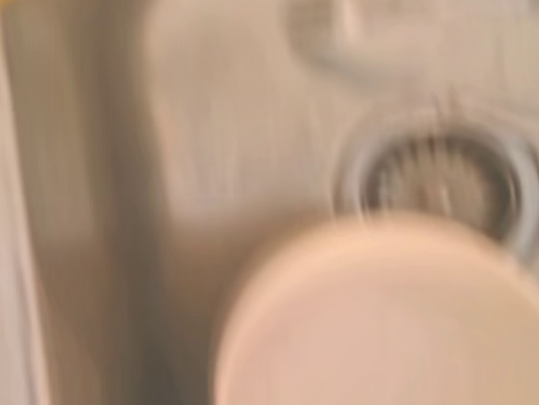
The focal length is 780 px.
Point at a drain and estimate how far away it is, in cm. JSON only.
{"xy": [467, 174], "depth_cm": 47.3}
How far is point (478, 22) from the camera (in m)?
0.475
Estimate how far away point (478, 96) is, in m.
0.474
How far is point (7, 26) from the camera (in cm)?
47.0
